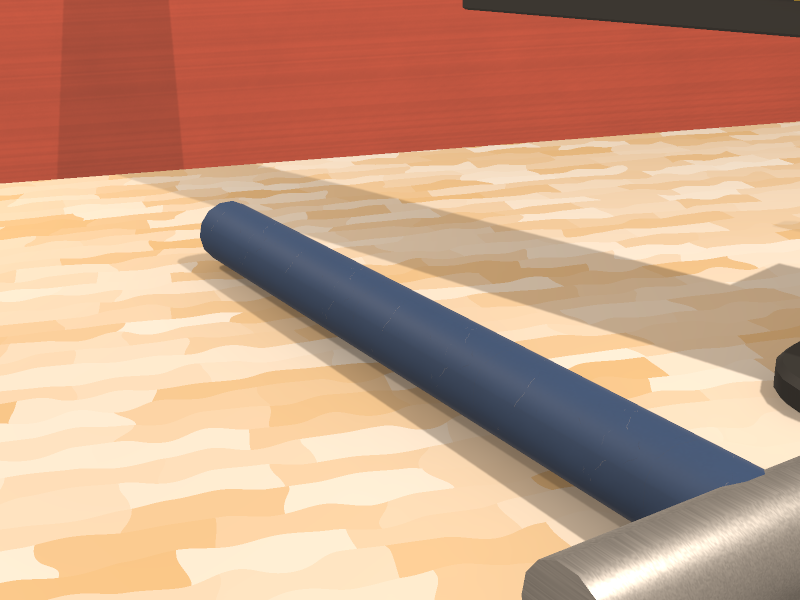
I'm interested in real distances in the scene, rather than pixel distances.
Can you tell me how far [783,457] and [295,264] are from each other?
17.3 centimetres

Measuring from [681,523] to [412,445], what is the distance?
0.103 m

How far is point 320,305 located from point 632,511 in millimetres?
147

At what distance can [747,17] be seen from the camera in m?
0.386

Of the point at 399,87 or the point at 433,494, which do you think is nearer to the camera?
the point at 433,494

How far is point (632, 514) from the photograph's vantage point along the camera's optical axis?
0.839 feet

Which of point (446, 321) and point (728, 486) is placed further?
point (446, 321)

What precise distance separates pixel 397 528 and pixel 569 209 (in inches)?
11.25

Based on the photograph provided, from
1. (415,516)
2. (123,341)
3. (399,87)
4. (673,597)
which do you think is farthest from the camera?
(399,87)

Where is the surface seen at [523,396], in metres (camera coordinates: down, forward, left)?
(0.024, 0.287, -0.031)

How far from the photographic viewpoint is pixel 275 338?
0.384 metres

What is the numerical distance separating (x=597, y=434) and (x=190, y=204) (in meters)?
0.330

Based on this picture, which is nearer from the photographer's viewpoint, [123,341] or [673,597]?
[673,597]

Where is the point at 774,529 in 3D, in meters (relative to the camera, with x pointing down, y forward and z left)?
(0.045, 0.221, -0.073)

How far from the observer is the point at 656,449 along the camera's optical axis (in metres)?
0.252

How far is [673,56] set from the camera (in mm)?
730

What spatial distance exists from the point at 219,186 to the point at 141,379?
242 millimetres

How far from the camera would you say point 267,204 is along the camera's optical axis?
1.791ft

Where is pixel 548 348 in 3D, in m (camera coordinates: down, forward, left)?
(0.016, 0.370, -0.049)

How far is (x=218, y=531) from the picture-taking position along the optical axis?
0.269m

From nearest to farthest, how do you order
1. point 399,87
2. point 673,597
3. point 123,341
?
point 673,597 < point 123,341 < point 399,87

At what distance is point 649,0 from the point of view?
41.3 centimetres

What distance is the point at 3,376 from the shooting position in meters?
0.359
